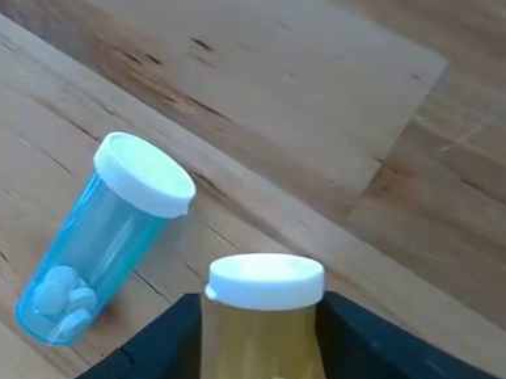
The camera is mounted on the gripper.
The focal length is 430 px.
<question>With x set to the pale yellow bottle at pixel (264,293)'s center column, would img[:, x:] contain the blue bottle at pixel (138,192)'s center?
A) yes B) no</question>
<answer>B</answer>
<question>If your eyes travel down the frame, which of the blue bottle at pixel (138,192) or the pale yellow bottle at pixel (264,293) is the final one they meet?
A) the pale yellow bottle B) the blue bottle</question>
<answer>A</answer>
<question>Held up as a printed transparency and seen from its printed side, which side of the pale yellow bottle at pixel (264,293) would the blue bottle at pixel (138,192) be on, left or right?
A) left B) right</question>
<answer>A</answer>
